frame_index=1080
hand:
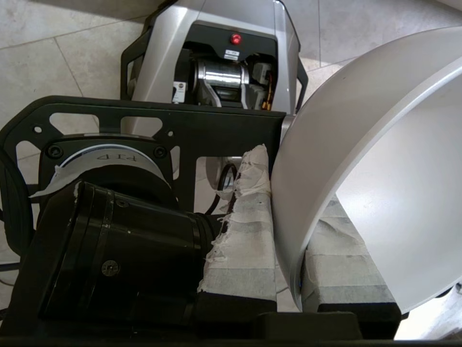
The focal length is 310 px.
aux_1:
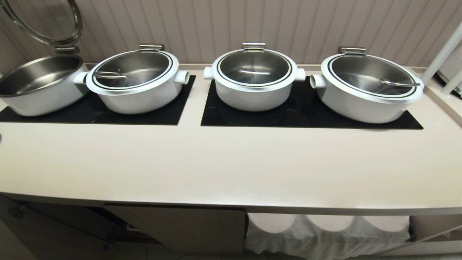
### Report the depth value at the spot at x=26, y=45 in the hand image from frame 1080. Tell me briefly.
Looks like 952 mm.

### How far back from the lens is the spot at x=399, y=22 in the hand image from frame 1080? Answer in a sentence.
I'd say 1279 mm.

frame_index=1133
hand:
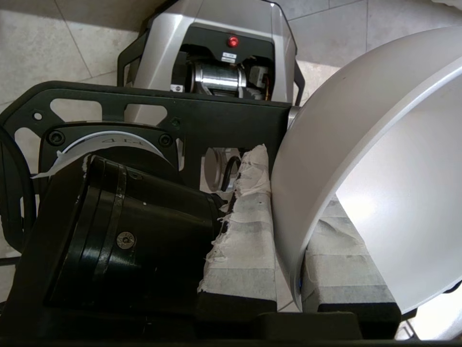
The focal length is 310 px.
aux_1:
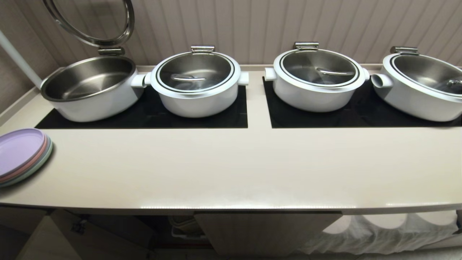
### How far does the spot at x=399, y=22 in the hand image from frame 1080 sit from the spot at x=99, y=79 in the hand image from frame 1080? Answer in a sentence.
That's roughly 1212 mm.

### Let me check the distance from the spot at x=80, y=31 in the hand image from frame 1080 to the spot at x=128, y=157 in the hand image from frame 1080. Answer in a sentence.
I'd say 934 mm.

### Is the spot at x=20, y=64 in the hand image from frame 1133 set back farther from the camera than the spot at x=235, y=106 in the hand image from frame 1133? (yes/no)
yes

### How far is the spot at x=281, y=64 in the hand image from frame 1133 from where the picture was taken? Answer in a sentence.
The depth is 951 mm.

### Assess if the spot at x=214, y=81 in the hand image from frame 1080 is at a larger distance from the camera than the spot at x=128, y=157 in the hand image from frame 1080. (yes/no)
yes

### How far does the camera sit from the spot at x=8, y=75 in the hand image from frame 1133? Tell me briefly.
Depth: 993 mm.

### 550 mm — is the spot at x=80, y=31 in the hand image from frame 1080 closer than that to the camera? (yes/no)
no

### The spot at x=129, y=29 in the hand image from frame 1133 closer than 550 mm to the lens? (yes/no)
no

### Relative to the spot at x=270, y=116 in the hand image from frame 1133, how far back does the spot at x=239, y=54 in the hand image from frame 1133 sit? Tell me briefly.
621 mm.

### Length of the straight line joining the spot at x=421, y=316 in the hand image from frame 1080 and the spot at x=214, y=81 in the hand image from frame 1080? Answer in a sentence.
It's about 3359 mm.

